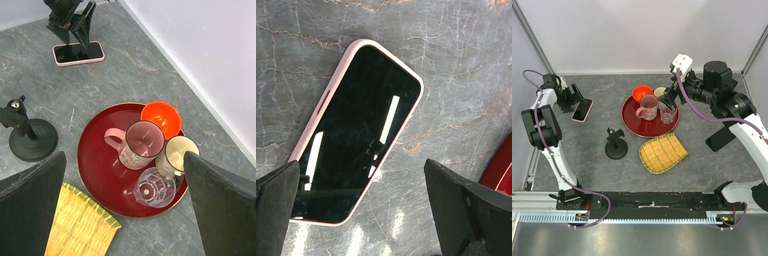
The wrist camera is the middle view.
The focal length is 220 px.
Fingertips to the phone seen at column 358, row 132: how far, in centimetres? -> 3.1 centimeters
